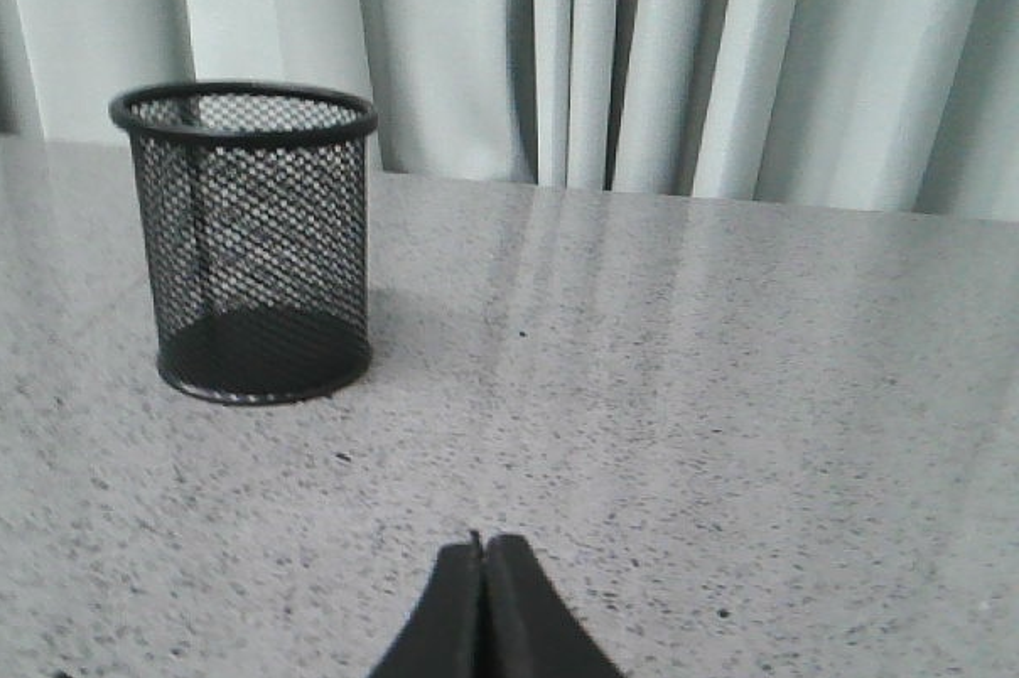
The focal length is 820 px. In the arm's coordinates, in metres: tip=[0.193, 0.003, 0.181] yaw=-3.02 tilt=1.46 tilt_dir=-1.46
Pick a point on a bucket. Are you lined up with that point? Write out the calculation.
Bucket: pixel (253, 242)
Where the gripper would land, going straight down: below the picture
Offset right in the picture ≈ -0.072 m
Offset up in the picture ≈ 0.170 m
Picture right, in the arm's axes = (cos(yaw), sin(yaw)) = (cos(-3.02), sin(-3.02)) = (-0.993, -0.121)
Picture up, in the arm's axes = (-sin(yaw), cos(yaw)) = (0.121, -0.993)
Move = offset right * picture right + offset up * picture up = -0.072 * (-0.993, -0.121) + 0.170 * (0.121, -0.993) = (0.092, -0.160) m
Target = tip + move = (0.193, 0.003) + (0.092, -0.160) = (0.285, -0.157) m
Distance to move = sqrt(0.092^2 + (-0.160)^2) = 0.185 m
Lined up (within 0.02 m)? 0.185 >= 0.02, so no
